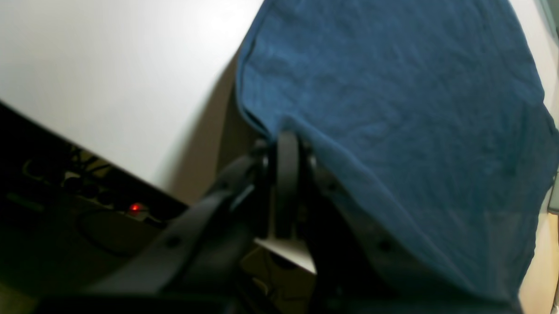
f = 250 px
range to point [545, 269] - 54.9 cm
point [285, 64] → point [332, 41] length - 5.4 cm
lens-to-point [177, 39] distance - 16.2 cm
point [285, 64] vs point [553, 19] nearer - point [285, 64]
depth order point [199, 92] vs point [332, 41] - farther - point [332, 41]
